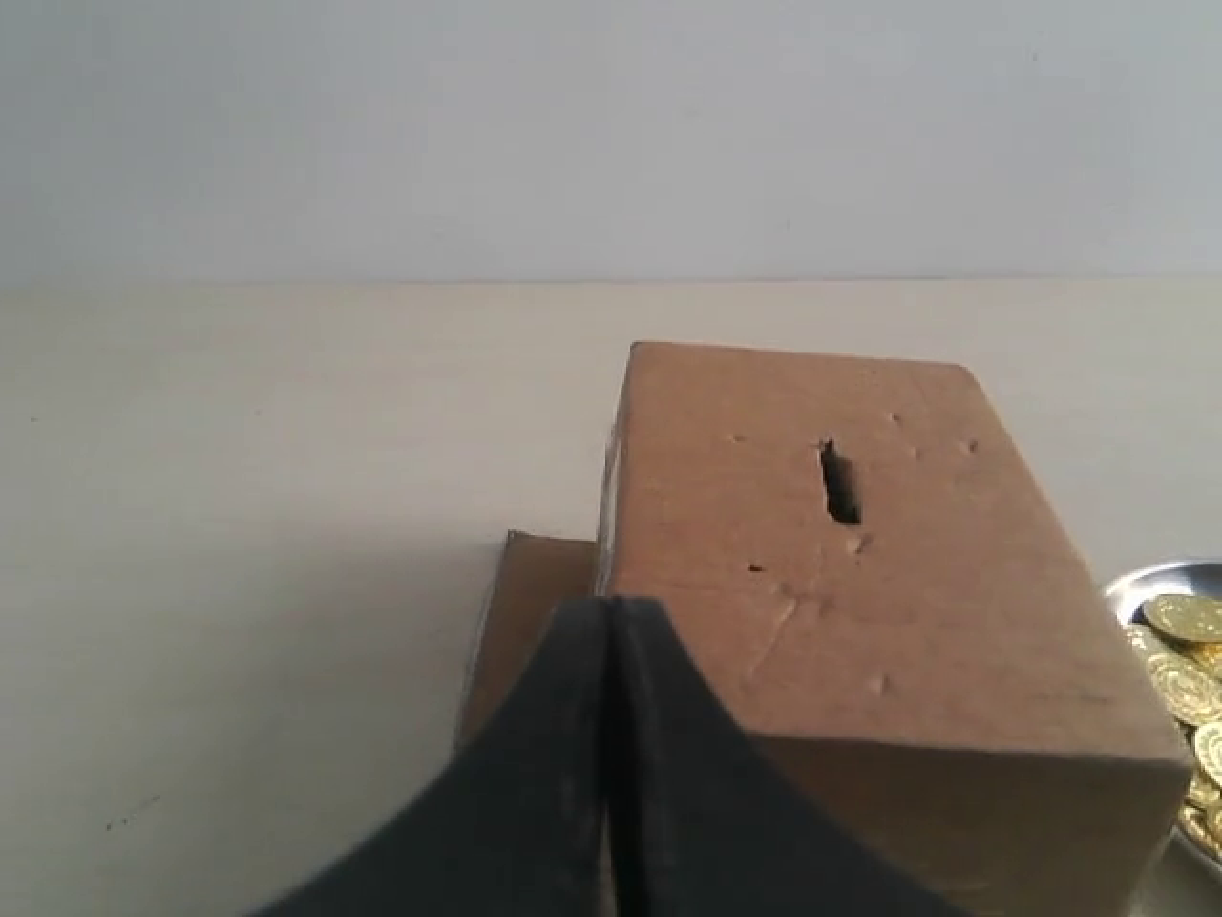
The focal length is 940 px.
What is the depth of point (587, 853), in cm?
6.7
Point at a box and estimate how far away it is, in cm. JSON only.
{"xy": [879, 553], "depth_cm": 26.7}
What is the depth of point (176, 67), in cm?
59.0
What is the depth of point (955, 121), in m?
0.657
